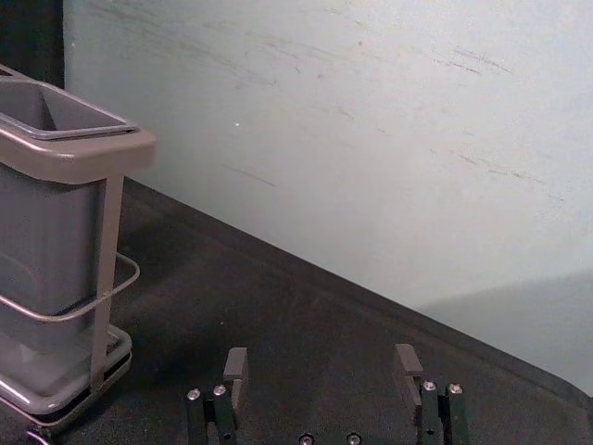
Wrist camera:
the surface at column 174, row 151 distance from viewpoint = 76.9 centimeters.
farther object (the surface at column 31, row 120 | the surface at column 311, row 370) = The surface at column 311, row 370.
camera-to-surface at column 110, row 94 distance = 76.8 centimeters.
